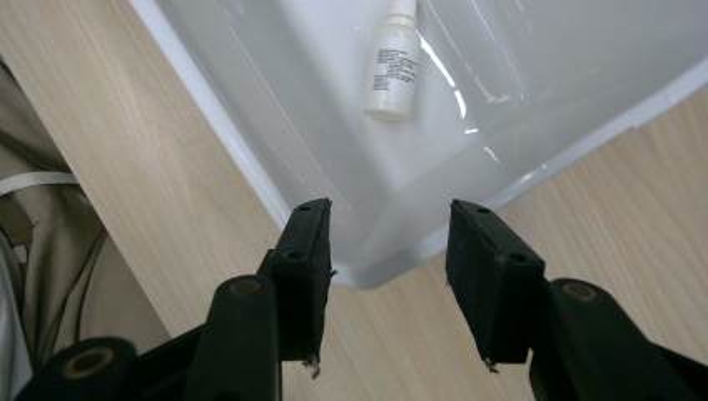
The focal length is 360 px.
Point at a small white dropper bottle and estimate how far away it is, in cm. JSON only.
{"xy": [389, 79], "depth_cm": 22.3}
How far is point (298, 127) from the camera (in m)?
0.251
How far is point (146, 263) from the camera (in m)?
0.254
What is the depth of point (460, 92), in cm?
25.4
